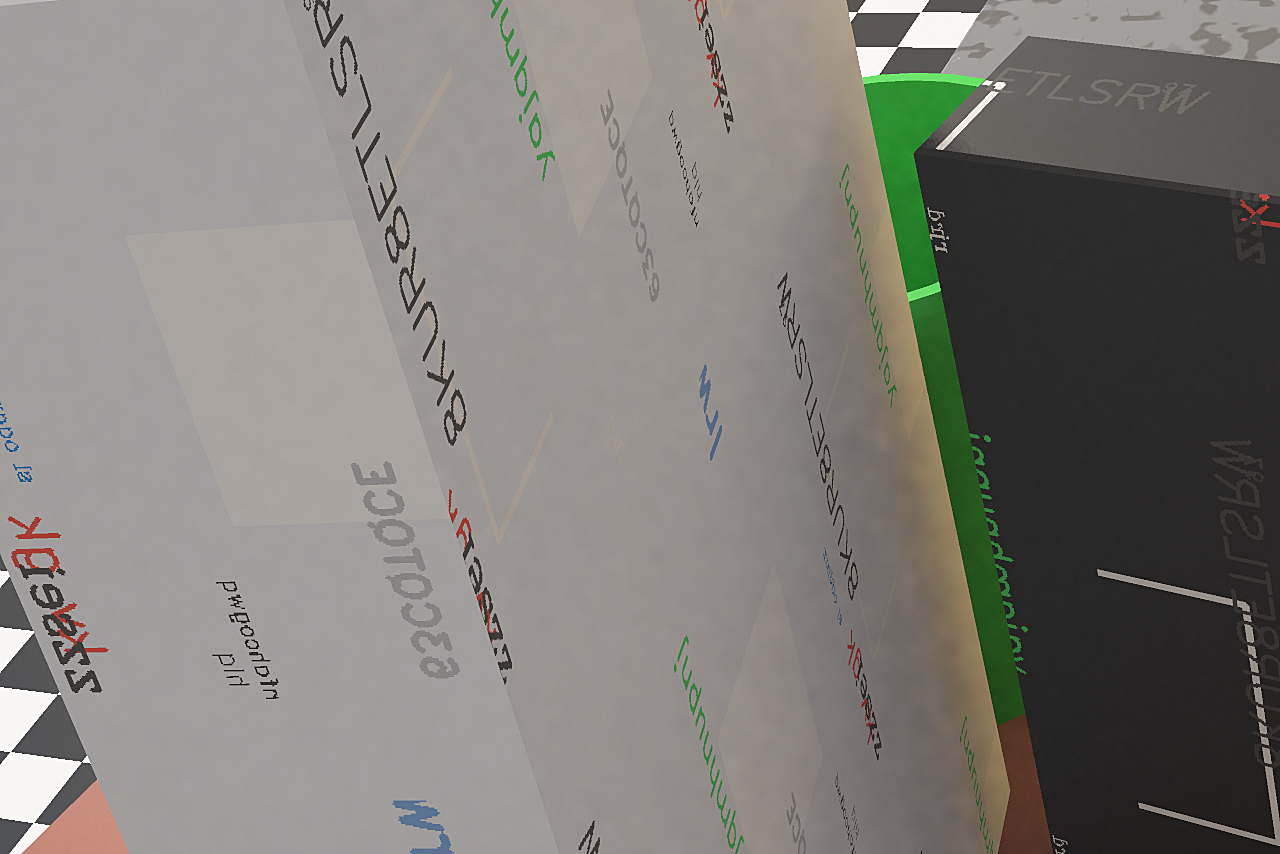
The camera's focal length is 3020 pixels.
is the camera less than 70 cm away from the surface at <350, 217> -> Yes.
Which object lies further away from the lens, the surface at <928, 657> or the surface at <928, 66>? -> I'd go with the surface at <928, 66>.
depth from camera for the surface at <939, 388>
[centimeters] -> 55.7 cm, roughly.
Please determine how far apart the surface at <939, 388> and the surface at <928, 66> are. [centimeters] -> Straight line: 186.7 cm.
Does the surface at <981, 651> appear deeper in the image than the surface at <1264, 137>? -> Yes.
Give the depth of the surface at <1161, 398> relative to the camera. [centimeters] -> That's 46.6 cm.
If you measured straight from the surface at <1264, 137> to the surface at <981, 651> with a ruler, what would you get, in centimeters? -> Looks like 18.1 cm.
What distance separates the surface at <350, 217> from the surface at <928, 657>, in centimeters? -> I get 25.2 cm.
